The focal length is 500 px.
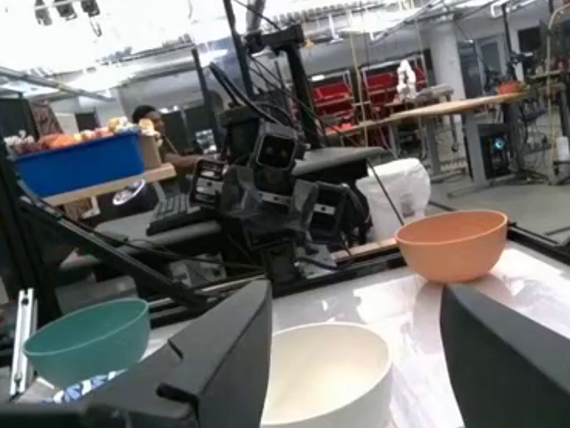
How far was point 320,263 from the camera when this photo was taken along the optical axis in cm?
77.6

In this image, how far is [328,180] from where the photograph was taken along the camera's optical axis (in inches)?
41.31

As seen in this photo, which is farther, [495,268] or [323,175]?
[323,175]

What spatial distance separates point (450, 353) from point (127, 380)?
0.200 feet

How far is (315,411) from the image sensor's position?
41.7cm

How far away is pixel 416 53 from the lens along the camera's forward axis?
4766 mm

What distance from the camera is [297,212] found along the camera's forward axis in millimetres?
650

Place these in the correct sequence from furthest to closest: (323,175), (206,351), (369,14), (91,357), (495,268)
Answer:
(369,14)
(323,175)
(495,268)
(91,357)
(206,351)

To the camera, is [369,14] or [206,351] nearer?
[206,351]

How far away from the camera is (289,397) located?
43.9cm

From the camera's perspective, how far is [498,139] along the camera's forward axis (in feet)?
12.439

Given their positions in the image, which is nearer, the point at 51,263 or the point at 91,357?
the point at 91,357

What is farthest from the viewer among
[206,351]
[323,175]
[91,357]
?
[323,175]

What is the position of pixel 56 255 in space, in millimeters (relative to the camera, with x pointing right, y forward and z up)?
(-333, 743, -61)

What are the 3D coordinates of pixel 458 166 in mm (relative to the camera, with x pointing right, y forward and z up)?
(1524, 4338, 421)

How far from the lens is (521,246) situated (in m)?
0.707

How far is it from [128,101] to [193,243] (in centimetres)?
366.3

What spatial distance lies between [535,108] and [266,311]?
4.331 m

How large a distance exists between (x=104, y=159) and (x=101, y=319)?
1.598m

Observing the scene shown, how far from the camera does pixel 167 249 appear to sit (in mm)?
1054

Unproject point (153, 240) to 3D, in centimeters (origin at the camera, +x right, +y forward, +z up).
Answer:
(-27.7, 107.5, -5.6)

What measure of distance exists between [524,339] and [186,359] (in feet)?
0.167
